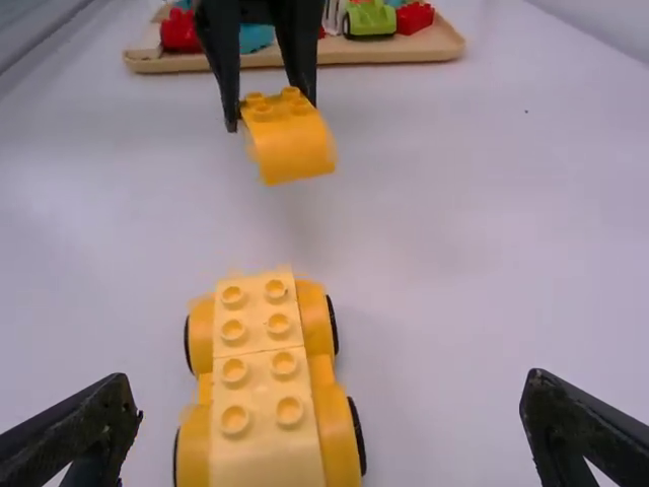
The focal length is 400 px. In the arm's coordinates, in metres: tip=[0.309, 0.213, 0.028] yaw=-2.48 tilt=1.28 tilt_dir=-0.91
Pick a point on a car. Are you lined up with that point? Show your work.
Car: at (267, 386)
Going straight down, the gripper lands at: (328, 450)
Error right in the image ≈ -0.019 m
Error up in the image ≈ 0.018 m
Image right, in the arm's axes = (cos(yaw), sin(yaw)) = (cos(-2.48), sin(-2.48)) = (-0.789, -0.614)
Image up, in the arm's axes = (-sin(yaw), cos(yaw)) = (0.614, -0.789)
Move = error right × image right + error up × image up = -0.019 × (-0.789, -0.614) + 0.018 × (0.614, -0.789) = (0.026, -0.003) m
New position = tip + move = (0.309, 0.213) + (0.026, -0.003) = (0.335, 0.210) m
Length of the move = √(0.026² + (-0.003)²) = 0.026 m
Lined up (within 0.02 m)? 0.026 ≥ 0.02, so no
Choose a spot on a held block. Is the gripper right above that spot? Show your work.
Held block: at (289, 142)
Going straight down, the gripper lands at: (328, 450)
Error right in the image ≈ -0.016 m
Error up in the image ≈ 0.105 m
Image right, in the arm's axes = (cos(yaw), sin(yaw)) = (cos(-2.48), sin(-2.48)) = (-0.789, -0.614)
Image up, in the arm's axes = (-sin(yaw), cos(yaw)) = (0.614, -0.789)
Move = error right × image right + error up × image up = -0.016 × (-0.789, -0.614) + 0.105 × (0.614, -0.789) = (0.077, -0.073) m
New position = tip + move = (0.309, 0.213) + (0.077, -0.073) = (0.386, 0.140) m
Length of the move = √(0.077² + (-0.073)²) = 0.106 m
Lined up (within 0.02 m)? 0.106 ≥ 0.02, so no
